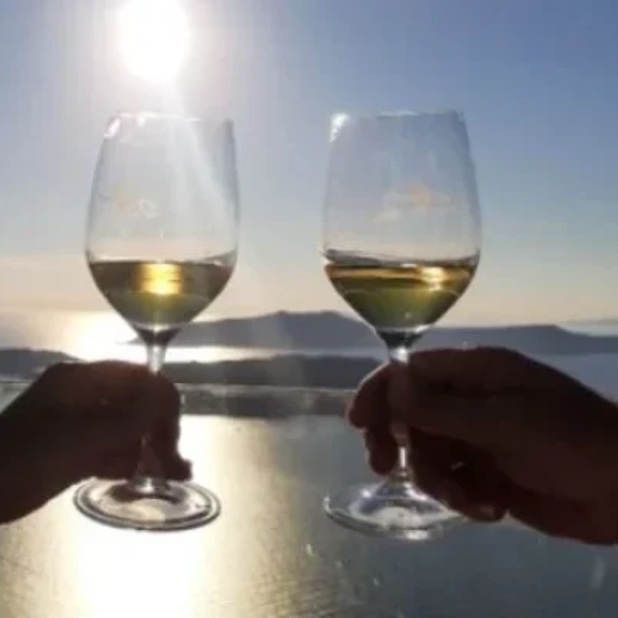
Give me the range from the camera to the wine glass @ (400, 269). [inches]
36.2

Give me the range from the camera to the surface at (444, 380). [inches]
33.0

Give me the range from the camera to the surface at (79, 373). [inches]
31.8

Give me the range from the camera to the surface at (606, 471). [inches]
31.7

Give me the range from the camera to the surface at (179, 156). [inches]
37.5

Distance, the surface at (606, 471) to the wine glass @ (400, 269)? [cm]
16.1

